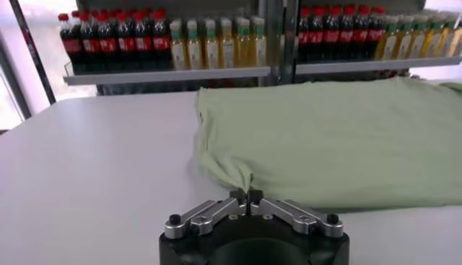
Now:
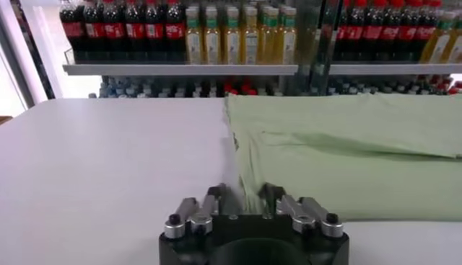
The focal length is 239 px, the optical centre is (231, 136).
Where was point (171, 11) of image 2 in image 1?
[157, 26]
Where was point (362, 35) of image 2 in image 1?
[323, 39]
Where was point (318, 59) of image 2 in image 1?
[286, 61]
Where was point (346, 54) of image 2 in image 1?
[311, 56]
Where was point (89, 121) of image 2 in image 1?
[98, 110]
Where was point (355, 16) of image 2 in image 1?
[315, 23]
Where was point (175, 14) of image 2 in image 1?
[161, 28]
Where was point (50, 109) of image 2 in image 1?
[66, 104]
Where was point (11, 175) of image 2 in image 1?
[50, 141]
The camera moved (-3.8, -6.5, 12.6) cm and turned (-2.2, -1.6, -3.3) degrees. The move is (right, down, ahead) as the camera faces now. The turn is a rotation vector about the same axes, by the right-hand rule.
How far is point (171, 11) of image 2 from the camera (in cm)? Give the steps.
Same point in image 1: (157, 26)
Lens distortion: small
With the camera's turn undone = (157, 26) rotated by (2.2, 1.6, 3.3) degrees = (170, 12)
Shift in x = 170 - 171 = -1 px, too small to triangulate
Depth by eye ~ 83.3 cm
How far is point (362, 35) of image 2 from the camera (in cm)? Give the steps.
Same point in image 1: (323, 39)
Lens distortion: small
With the camera's turn undone = (323, 39) rotated by (2.2, 1.6, 3.3) degrees = (338, 33)
Shift in x = 338 - 362 = -24 px
Pixels from centre = 338 - 231 = 107 px
Depth = (focal length * move right - pixels from centre * move ahead) / shift = (239 * (-3.8) - 107 * 12.6) / (-24) = (-908.2 - 1348.2) / (-24) = -2256.4 / (-24) = 94.0 cm
